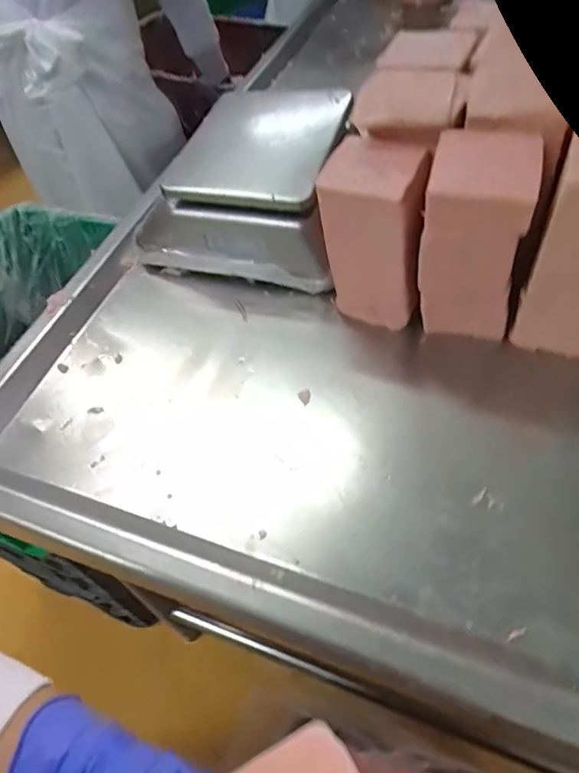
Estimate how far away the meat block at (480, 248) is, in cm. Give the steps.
Opposite edges: (491, 131), (467, 335)
Actual size: about 21.2 cm
Size in pixels = sqrt((491 - 467)^2 + (335 - 131)^2) = 205 px
Focal length: about 530 px
Distance = focal length * actual size / size in pixels = 530 * 21.2 / 205 = 54.8 cm
